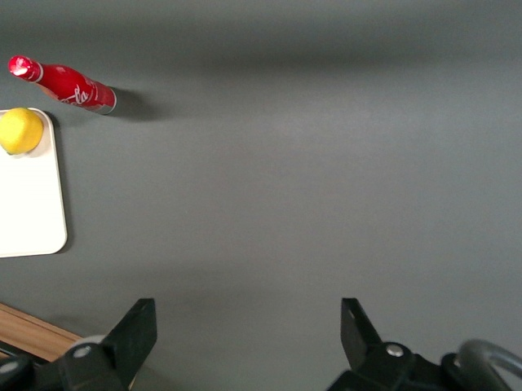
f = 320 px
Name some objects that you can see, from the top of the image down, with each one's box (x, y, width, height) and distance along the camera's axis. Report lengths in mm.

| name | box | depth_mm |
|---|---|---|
| red bottle | [8, 55, 109, 60] | 439 |
| white cutting board | [0, 108, 67, 149] | 580 |
| yellow lemon | [0, 108, 43, 47] | 528 |
| brown wooden board | [0, 304, 81, 57] | 566 |

